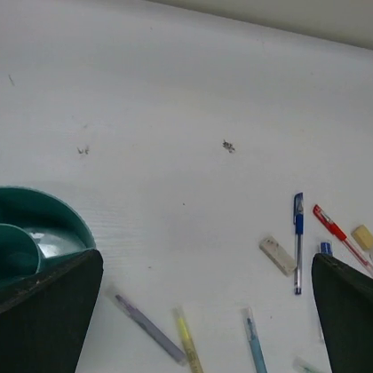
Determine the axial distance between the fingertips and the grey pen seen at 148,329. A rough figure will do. 0.07 metres
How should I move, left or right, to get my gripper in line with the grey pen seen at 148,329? left
